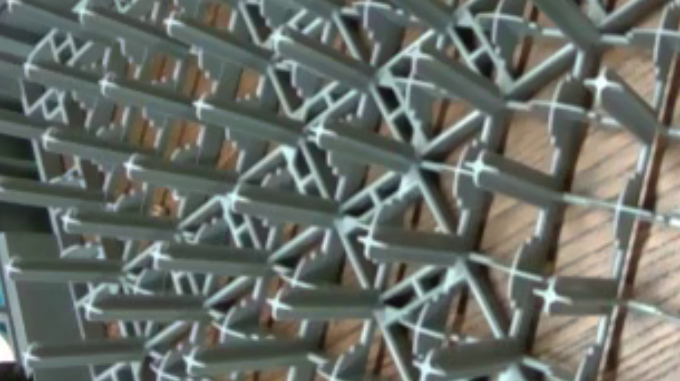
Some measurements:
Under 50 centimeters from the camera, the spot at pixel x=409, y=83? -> yes
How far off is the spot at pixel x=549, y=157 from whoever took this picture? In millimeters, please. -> 329 millimeters
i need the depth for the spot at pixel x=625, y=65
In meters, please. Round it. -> 0.31 meters
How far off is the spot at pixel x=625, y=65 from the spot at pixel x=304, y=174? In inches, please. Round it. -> 7 inches
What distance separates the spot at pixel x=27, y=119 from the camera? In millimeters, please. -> 517 millimeters
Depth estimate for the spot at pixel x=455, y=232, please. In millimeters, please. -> 347 millimeters
